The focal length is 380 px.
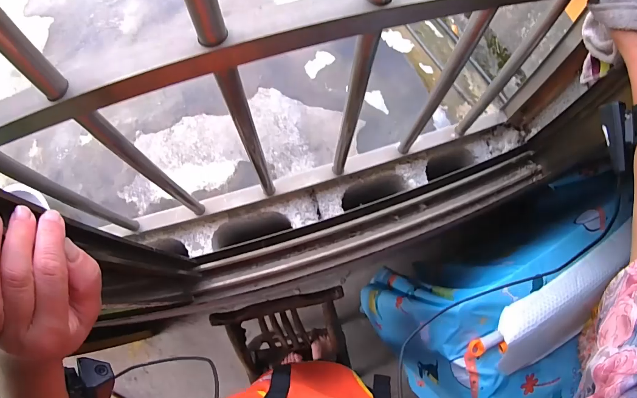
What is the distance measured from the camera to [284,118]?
1.96 meters

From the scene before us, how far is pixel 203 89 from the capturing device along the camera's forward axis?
6.450ft

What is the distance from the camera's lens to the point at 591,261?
0.59 m

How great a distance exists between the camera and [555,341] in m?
0.60

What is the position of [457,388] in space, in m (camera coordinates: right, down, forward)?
(0.308, 0.433, 0.717)

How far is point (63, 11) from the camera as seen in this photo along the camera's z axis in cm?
209.7

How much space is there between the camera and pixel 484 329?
653 mm

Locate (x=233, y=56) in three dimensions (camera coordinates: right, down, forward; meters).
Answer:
(-0.054, -0.090, 0.222)

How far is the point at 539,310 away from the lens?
54.9 centimetres

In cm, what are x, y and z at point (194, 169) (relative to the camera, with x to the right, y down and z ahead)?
(-63.5, -14.3, 185.3)

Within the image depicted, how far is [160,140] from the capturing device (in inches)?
74.42

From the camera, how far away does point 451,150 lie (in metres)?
0.65
